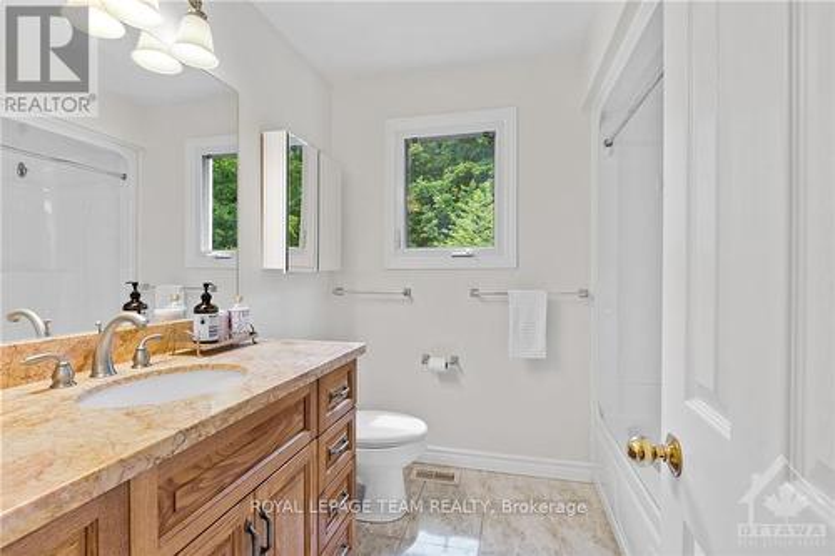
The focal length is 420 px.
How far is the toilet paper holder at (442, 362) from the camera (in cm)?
243.6
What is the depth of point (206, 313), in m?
1.437
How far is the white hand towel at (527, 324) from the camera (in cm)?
224.6
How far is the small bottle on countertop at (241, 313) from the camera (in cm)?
157.4
